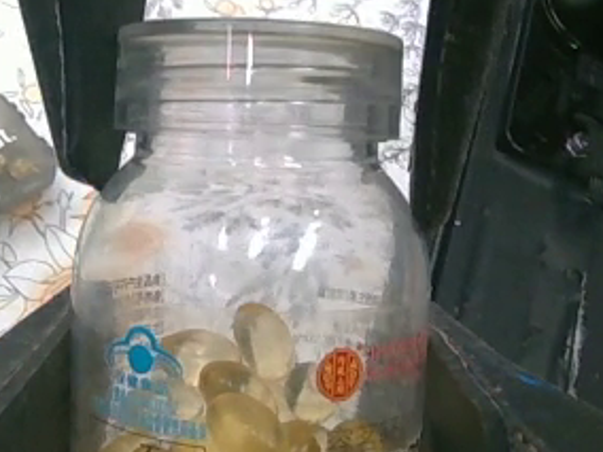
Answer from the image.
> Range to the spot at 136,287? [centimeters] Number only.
9.9
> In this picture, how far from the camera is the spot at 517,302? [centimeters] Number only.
35.4
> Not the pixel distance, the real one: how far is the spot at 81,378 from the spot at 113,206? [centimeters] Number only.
2.3
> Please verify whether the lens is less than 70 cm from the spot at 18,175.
yep
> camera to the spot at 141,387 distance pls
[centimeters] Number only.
9.8
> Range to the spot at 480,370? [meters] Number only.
0.104
